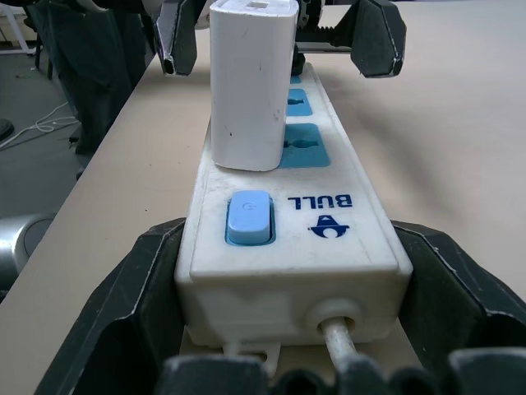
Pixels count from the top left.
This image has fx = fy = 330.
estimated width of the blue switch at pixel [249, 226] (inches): 0.4
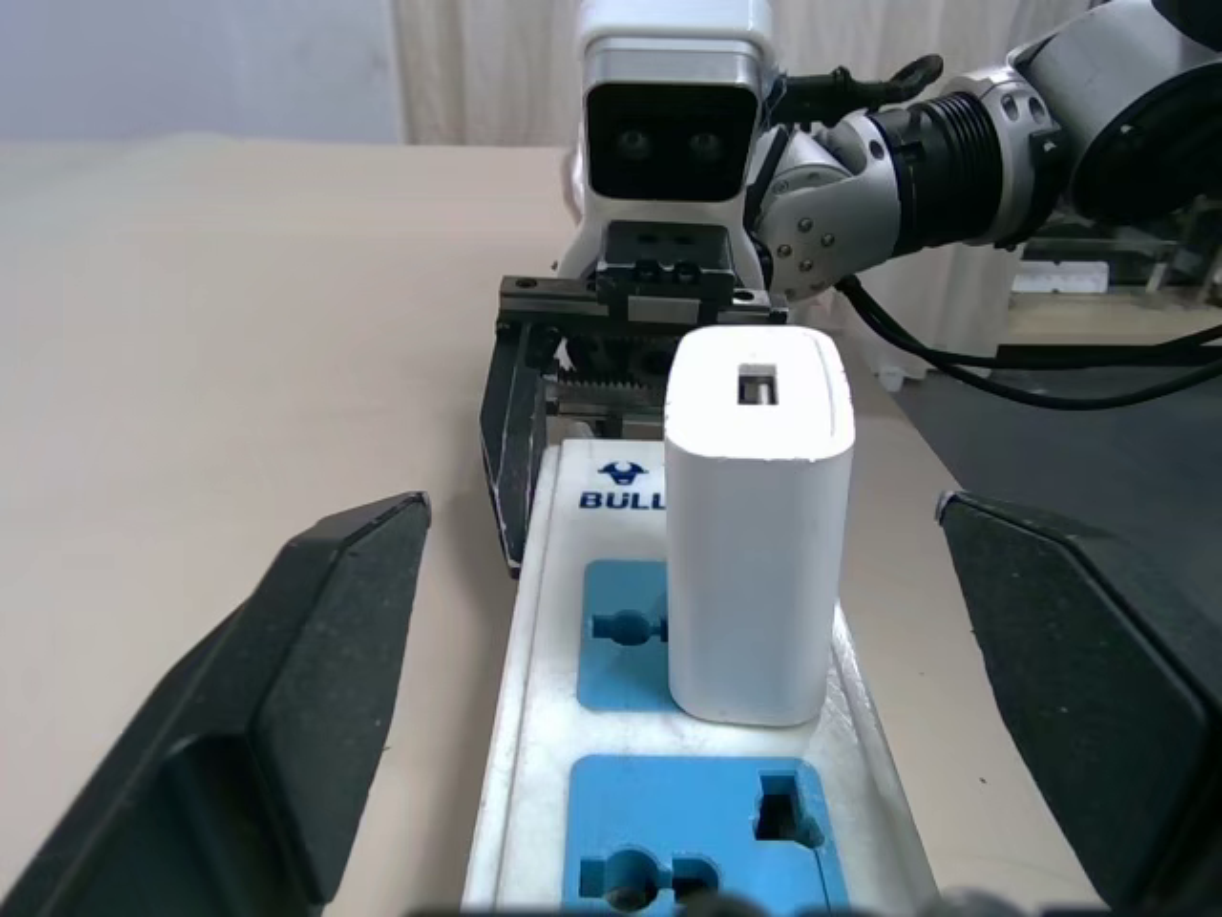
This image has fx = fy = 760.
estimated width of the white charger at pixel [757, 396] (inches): 0.9
